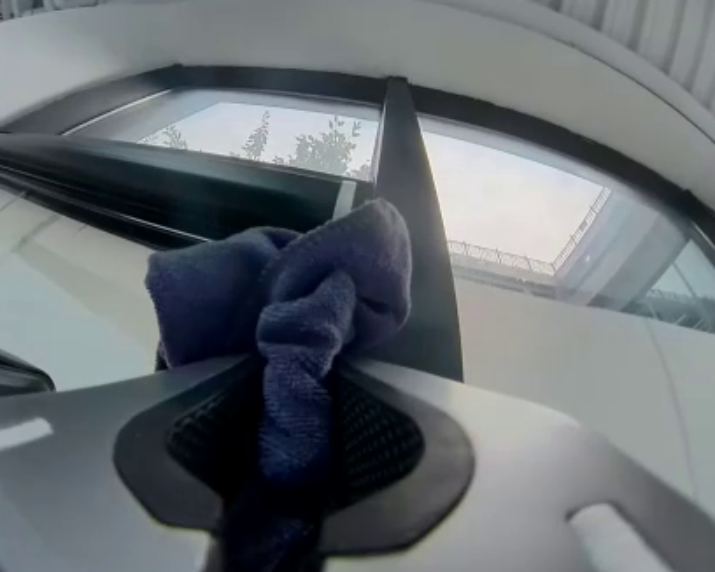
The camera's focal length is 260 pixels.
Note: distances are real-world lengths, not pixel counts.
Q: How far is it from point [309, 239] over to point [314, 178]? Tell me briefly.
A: Just about 10.6 centimetres.
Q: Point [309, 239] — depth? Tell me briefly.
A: 10.3 centimetres from the camera.
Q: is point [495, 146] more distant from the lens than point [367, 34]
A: yes
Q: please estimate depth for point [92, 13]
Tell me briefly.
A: 26.0 centimetres from the camera.
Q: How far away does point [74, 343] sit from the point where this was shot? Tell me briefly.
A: Roughly 16.1 centimetres.
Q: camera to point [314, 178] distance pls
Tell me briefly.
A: That's 18.7 centimetres.
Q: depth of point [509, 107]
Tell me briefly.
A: It's about 80.2 centimetres away.
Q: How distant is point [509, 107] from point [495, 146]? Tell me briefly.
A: That's roughly 17.6 centimetres.
